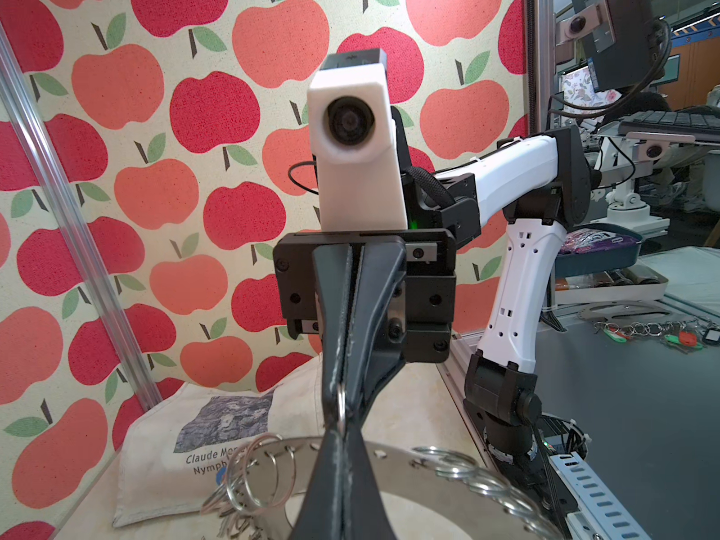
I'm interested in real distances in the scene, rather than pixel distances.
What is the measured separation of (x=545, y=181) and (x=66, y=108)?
2.924 ft

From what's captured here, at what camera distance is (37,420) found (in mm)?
519

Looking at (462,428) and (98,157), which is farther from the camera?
(98,157)

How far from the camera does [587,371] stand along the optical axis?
0.599 meters

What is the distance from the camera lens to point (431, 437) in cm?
53.0

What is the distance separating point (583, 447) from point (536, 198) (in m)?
0.346

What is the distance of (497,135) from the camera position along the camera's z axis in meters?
0.659

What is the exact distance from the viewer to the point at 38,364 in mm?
536

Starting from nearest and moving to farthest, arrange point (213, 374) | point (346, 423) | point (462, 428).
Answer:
point (346, 423)
point (462, 428)
point (213, 374)

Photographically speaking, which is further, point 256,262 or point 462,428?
point 256,262

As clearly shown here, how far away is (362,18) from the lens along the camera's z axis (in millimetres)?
574

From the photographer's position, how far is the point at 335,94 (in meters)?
0.122

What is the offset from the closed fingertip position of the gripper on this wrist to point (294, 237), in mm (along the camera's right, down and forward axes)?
(-32, -67, 80)

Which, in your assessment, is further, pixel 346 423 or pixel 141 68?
pixel 141 68

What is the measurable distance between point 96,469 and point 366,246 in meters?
0.824

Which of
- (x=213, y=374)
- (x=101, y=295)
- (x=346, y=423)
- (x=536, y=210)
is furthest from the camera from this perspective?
(x=213, y=374)

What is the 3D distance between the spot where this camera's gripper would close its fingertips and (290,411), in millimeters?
473

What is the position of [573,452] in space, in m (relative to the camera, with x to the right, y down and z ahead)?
(0.308, 0.248, 0.465)

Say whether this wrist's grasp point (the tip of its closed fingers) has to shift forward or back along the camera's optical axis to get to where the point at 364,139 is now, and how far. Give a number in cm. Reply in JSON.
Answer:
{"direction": "forward", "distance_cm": 3.6}

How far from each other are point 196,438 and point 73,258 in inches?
19.00

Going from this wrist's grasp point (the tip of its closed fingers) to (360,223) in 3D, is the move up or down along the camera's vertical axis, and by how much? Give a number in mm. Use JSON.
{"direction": "up", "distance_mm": 75}

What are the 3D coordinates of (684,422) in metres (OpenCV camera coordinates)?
(0.474, 0.209, 0.479)

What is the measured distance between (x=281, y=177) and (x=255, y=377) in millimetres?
487

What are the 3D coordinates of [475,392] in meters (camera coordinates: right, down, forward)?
(0.161, 0.161, 0.441)

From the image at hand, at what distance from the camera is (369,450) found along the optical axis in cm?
19.4

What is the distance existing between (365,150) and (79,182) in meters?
0.803

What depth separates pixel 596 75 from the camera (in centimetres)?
68.2
